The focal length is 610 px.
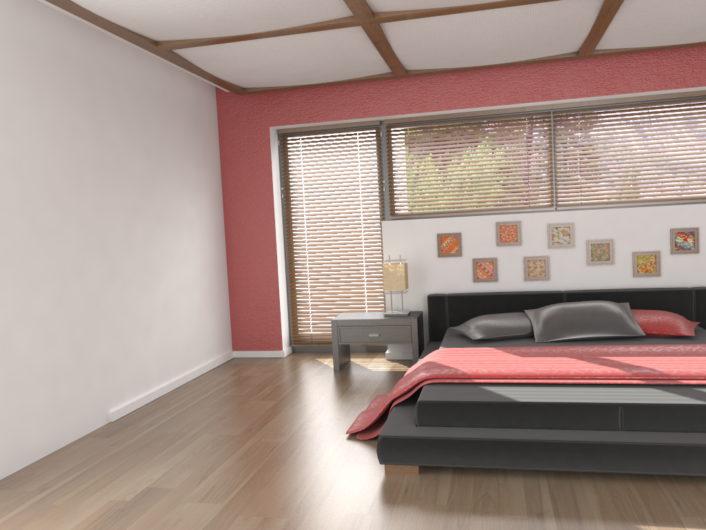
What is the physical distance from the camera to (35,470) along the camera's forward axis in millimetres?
3141

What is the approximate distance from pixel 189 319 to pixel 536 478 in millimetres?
3146

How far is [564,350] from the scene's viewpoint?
3.73 metres

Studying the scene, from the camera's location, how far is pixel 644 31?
401 centimetres

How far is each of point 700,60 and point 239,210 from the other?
399cm

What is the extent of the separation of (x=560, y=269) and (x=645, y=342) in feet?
3.57

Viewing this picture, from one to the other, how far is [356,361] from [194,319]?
141cm

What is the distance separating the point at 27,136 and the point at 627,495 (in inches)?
134

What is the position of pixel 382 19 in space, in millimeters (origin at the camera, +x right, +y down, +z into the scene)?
(176, -1435, 3580)

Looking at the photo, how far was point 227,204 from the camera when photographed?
566cm

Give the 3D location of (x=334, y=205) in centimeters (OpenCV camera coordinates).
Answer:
(-17, -54, 562)

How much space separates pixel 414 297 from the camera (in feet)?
17.2

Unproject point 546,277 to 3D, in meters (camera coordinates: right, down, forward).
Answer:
(1.57, 0.10, 4.97)

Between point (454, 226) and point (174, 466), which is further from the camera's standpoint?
point (454, 226)

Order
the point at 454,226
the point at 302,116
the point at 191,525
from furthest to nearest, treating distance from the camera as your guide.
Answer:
the point at 302,116
the point at 454,226
the point at 191,525

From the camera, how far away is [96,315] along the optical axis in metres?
3.81

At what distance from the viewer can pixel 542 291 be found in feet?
16.0

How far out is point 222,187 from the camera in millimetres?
5656

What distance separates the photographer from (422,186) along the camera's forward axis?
216 inches

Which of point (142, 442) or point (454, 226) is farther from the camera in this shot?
point (454, 226)

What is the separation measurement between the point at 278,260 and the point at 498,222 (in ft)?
6.53

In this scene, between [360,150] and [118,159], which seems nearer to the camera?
[118,159]

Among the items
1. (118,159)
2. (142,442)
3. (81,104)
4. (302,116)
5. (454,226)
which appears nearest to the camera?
(142,442)
